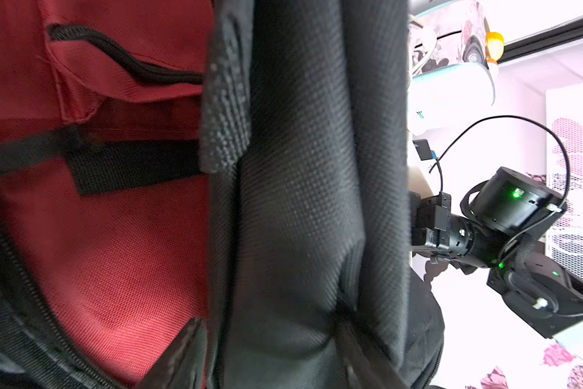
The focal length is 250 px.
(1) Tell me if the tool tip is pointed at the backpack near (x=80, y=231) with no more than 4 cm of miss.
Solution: nope
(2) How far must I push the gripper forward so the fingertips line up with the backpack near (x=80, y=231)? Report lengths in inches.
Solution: Roughly 1.3 in ahead of the tips.
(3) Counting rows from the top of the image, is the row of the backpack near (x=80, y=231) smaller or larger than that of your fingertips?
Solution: The row number is smaller for the backpack near (x=80, y=231).
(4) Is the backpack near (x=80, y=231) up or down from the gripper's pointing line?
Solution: It's up.
